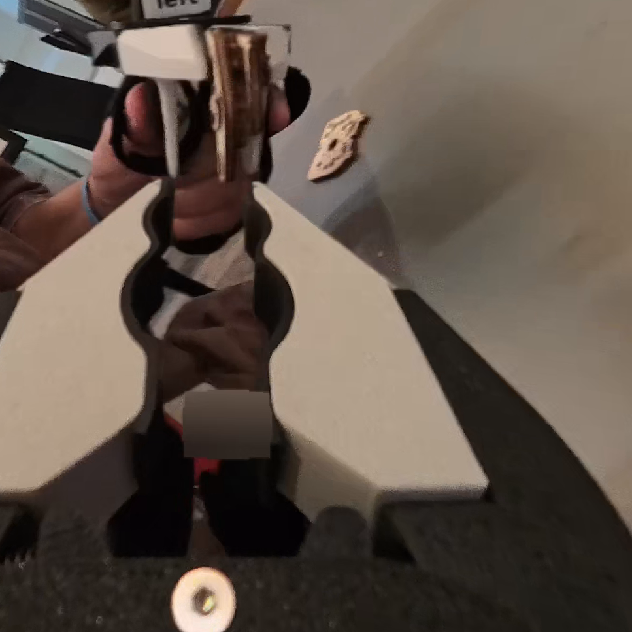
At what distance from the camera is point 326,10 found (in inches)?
17.11

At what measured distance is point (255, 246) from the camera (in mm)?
128

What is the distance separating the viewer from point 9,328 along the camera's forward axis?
79mm

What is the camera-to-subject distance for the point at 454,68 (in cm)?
26.3

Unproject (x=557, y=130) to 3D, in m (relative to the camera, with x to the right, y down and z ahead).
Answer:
(0.083, -0.069, 0.202)

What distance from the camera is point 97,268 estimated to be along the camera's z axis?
94 mm

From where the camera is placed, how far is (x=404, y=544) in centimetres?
6.6

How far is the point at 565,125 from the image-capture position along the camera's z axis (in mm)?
201

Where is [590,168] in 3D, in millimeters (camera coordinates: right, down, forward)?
(85, -50, 186)

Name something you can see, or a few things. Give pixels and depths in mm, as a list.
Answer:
- grey bench (604, 190): 180 mm

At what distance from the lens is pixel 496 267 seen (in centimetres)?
20.1
